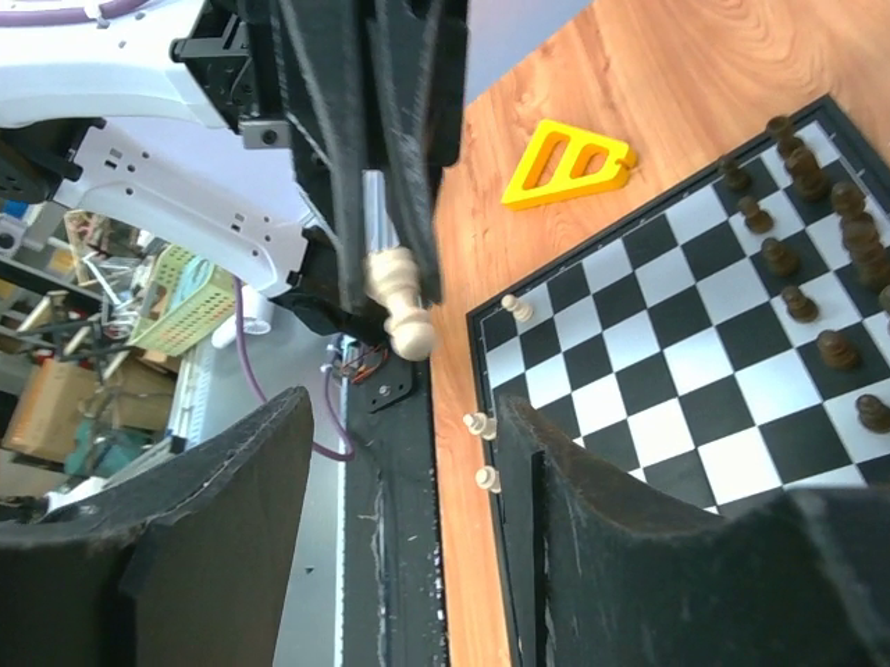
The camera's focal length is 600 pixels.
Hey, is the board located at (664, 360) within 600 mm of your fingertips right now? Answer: yes
